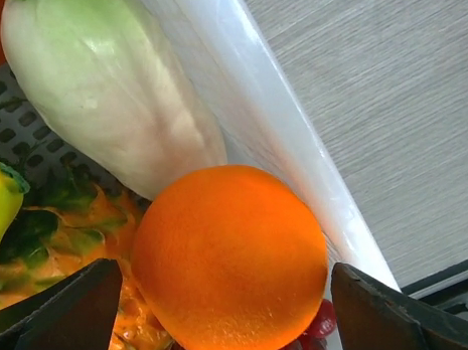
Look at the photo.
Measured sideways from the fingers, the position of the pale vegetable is 0.035 meters to the left.
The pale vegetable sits 0.122 meters from the camera.
